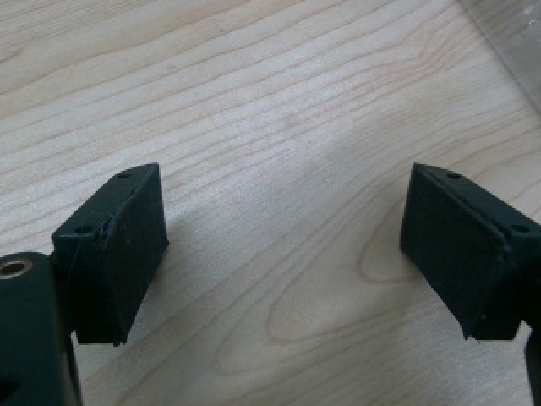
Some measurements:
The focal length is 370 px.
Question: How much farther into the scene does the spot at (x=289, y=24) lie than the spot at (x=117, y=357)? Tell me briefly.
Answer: 5.1 centimetres more distance.

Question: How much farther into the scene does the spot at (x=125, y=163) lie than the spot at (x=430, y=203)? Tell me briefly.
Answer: 3.4 centimetres more distance.

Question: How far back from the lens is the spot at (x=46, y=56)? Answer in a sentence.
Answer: The depth is 13.1 centimetres.

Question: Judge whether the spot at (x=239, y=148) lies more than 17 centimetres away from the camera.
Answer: no

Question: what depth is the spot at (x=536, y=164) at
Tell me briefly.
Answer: Around 11.8 centimetres.

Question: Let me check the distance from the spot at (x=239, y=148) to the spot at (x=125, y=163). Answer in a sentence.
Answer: My estimate is 3.6 centimetres.

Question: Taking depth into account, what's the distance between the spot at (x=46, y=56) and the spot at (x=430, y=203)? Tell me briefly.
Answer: Looks like 13.7 centimetres.

